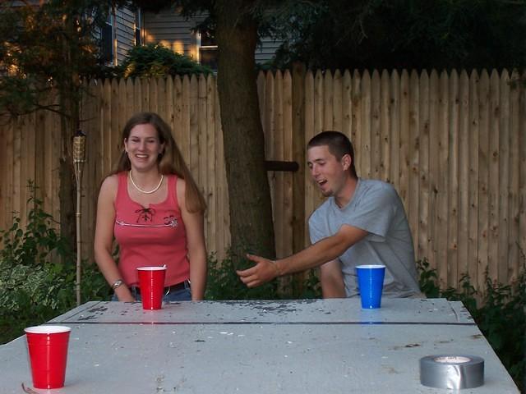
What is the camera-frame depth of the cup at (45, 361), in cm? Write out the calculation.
Edge pixels: (47, 324), (47, 389)
True size across the line of sight ≈ 13.5 cm
Size in pixels = 389 − 324 = 65 px
Focal length ≈ 1350 px
Distance from the camera = focal length × true size ÷ size in pixels = 1350 × 13.5 ÷ 65 = 280.4 cm
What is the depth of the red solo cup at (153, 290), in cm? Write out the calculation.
Edge pixels: (151, 266), (153, 310)
True size across the line of sight ≈ 13.7 cm
Size in pixels = √((153 − 151)² + (310 − 266)²) = 44 px
Distance from the camera = focal length × true size ÷ size in pixels = 1350 × 13.7 ÷ 44 = 420.3 cm
